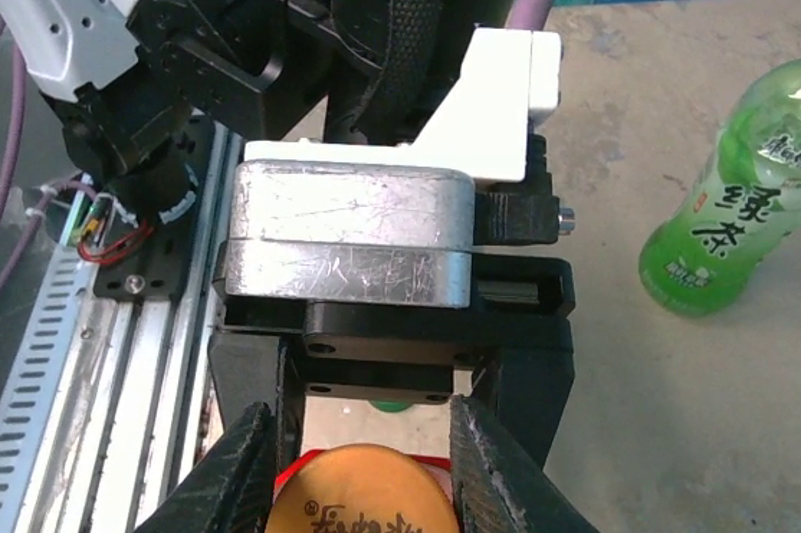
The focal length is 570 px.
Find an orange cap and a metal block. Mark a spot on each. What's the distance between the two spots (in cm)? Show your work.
Orange cap: at (361, 517), depth ≈ 7.8 cm
Metal block: at (319, 230), depth ≈ 9.2 cm
Difference in the image plane ≈ 4.1 cm
Depth difference = 9.2 − 7.8 = 1.4 cm
Straight-line distance = √(difference in the image plane² + depth difference²) = √(4.1² + 1.4²) = 4.3 cm
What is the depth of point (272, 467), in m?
0.07
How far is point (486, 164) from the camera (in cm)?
10.2
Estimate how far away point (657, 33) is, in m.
0.58
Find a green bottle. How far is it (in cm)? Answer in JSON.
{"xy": [754, 191], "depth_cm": 29.8}
